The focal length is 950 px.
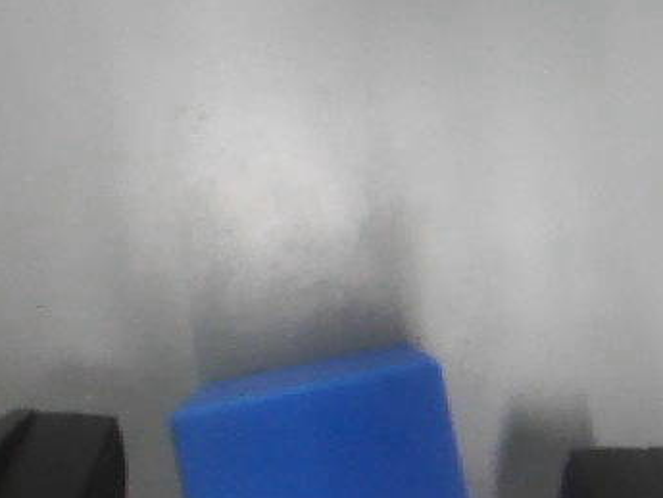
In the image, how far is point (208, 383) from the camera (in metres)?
0.154

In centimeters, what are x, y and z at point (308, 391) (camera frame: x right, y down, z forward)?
(-0.3, 1.8, 11.8)

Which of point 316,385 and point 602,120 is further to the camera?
point 602,120

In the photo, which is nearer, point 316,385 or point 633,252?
point 316,385

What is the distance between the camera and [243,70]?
15.6 cm

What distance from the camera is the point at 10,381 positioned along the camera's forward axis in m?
0.153

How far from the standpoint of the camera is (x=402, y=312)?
0.156 m

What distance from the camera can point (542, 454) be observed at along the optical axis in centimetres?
15.8

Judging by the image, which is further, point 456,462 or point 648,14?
point 648,14

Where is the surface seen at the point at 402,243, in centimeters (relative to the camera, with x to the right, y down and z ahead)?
(1.2, -0.1, 15.7)

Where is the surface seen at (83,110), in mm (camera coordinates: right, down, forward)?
(-40, -22, 155)

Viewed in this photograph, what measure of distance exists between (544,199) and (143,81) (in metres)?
0.068

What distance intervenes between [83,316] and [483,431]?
68 mm

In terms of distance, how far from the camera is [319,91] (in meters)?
0.157

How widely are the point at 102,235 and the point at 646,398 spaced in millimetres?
94

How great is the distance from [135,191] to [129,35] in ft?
0.082

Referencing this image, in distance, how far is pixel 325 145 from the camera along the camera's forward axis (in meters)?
0.156

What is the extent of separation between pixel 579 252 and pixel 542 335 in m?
0.015

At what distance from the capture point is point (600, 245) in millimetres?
159

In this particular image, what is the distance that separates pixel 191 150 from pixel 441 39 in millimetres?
45

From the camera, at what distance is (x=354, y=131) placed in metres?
0.157
